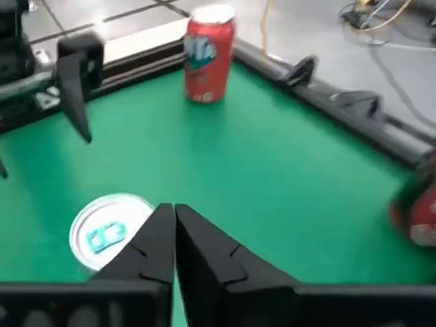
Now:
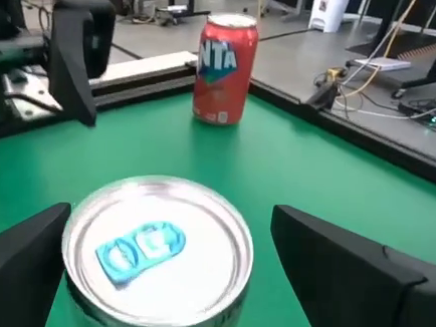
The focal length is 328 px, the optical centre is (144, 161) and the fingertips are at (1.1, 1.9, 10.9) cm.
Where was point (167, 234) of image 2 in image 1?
[118, 228]
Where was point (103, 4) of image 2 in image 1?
[93, 42]
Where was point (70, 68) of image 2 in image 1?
[72, 99]
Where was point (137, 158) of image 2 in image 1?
[136, 140]
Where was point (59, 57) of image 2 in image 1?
[64, 91]
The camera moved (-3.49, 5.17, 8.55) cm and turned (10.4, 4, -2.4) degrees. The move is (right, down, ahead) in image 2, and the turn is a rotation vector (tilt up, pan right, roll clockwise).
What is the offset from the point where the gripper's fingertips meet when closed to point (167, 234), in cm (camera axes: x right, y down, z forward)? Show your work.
In image 1: (118, 228)
Lens distortion: small
Without the rotation = (118, 228) rotated by (-10.4, -4, 2.4) degrees = (88, 292)
Shift in x = 88 - 167 = -79 px
Pixels from centre = 88 - 144 = -56 px
Depth = (focal length * move right - pixels from centre * move ahead) / shift = (328 * (-3.49) - (-56) * 8.55) / (-79) = (-1144.72 - (-478.8)) / (-79) = -665.92 / (-79) = 8.4 cm
Right of the camera = (x - centre x) * depth / focal length = (167 - 144) * 8.4 / 328 = 0.6 cm
Down from the camera = (y - centre y) * depth / focal length = (234 - 161) * 8.4 / 328 = 1.9 cm
Offset = (right, down, depth) - fingertips = (0.6, 1.9, 8.4) - (1.1, 1.9, 10.9) = (-0.5, 0.0, -2.5) cm
Would closing now pinch that exact spot? yes
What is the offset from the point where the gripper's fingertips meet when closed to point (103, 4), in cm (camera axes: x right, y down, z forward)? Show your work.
In image 1: (93, 42)
Lens distortion: small
Without the rotation = (93, 42) rotated by (-10.4, -4, 2.4) degrees = (76, 102)
Shift in y = 102 - 4 = 98 px
Pixels from centre = 102 - 161 = -59 px
Depth = (focal length * move down - pixels from centre * move ahead) / shift = (328 * 5.17 - (-59) * 8.55) / 98 = (1695.76 - (-504.45)) / 98 = 2200.21 / 98 = 22.5 cm
Right of the camera = (x - centre x) * depth / focal length = (103 - 144) * 22.5 / 328 = -2.8 cm
Down from the camera = (y - centre y) * depth / focal length = (4 - 161) * 22.5 / 328 = -10.8 cm
Offset = (right, down, depth) - fingertips = (-2.8, -10.8, 22.5) - (1.1, 1.9, 10.9) = (-3.9, -12.7, 11.6) cm
Would closing now pinch that exact spot? no
